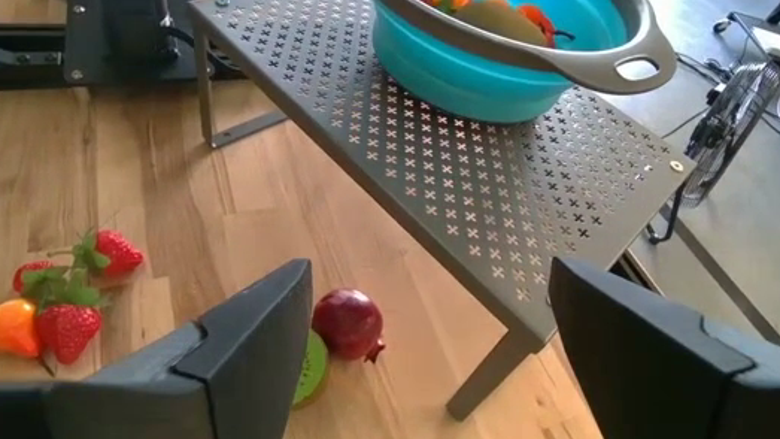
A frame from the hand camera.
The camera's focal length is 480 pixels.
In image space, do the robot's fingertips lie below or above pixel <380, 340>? Above
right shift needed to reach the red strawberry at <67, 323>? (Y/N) N
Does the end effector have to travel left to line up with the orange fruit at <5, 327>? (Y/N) Y
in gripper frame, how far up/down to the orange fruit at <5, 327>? Down by 116 millimeters
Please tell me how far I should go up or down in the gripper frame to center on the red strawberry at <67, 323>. Down by 119 millimeters
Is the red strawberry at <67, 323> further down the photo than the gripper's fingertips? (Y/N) Y
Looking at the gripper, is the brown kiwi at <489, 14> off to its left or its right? Right
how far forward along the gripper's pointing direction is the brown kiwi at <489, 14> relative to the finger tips 248 millimeters
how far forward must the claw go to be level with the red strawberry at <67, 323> 143 millimeters
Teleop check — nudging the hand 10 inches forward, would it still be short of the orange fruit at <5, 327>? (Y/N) N
